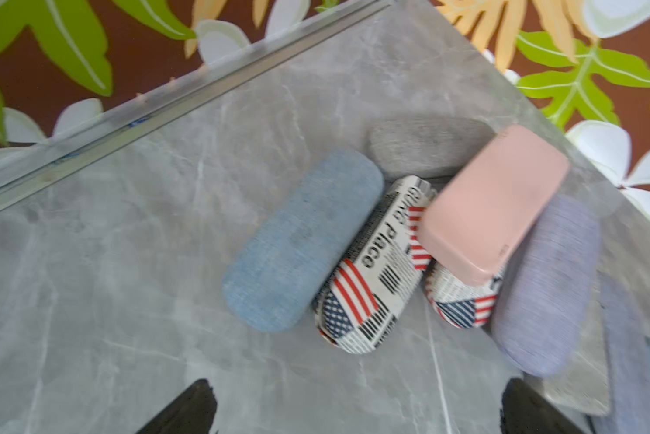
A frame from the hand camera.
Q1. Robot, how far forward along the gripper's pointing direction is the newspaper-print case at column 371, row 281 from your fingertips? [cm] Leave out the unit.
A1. 12.0

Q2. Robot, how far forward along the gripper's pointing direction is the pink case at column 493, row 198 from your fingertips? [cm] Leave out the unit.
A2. 16.6

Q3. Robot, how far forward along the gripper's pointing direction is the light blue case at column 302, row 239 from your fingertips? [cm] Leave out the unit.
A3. 12.5

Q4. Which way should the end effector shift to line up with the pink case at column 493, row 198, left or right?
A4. right

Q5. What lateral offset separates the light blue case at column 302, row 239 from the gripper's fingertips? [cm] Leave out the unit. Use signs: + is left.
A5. 3.9

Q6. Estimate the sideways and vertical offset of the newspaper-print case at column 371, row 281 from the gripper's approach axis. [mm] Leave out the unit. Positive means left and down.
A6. [-11, 44]

